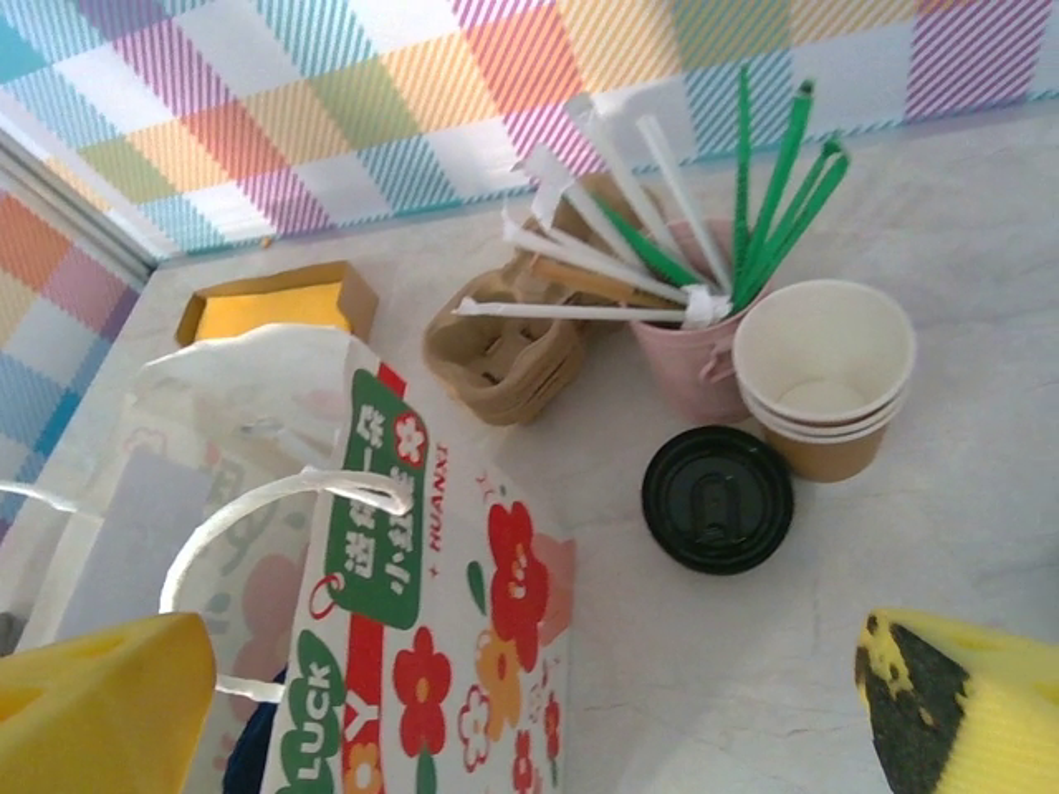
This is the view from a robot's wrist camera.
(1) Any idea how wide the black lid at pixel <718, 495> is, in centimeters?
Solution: I'd say 8.9 cm.
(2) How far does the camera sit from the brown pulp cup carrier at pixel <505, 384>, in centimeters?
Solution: Its depth is about 45.3 cm.
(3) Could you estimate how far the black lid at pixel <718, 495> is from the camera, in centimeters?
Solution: Roughly 41.2 cm.
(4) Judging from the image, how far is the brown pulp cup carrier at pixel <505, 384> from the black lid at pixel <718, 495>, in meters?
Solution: 0.159 m
